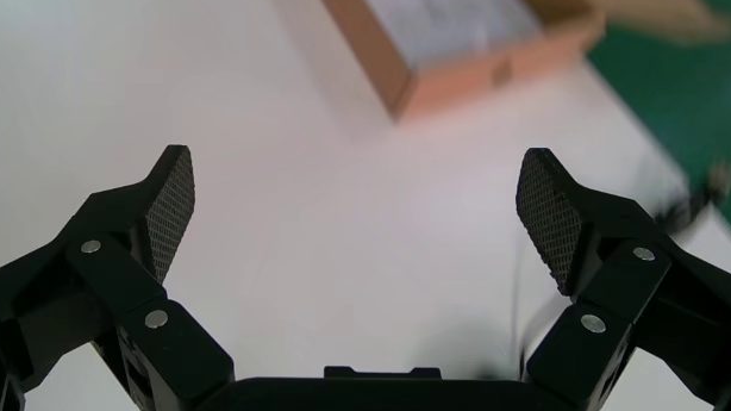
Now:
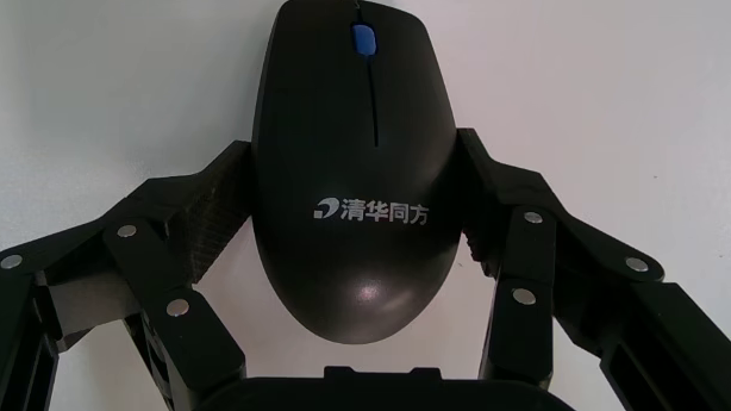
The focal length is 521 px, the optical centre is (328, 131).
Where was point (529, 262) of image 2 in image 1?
on the gripper
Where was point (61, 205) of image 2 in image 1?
out of view
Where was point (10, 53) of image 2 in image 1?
[324, 363]
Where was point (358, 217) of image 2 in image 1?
out of view
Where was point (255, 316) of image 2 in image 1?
out of view
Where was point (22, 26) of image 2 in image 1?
[334, 348]
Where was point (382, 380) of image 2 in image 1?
on the gripper
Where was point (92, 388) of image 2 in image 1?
out of view
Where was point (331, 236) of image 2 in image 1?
out of view
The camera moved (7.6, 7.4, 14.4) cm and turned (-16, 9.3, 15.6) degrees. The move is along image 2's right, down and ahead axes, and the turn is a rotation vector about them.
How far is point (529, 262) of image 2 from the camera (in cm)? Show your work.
Same point in image 1: it moves with the camera, so can't triangulate
Depth by eye ≈ 10.0 cm
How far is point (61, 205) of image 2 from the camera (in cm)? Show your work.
Same point in image 1: out of view, so can't triangulate
Depth by eye ≈ 15.8 cm
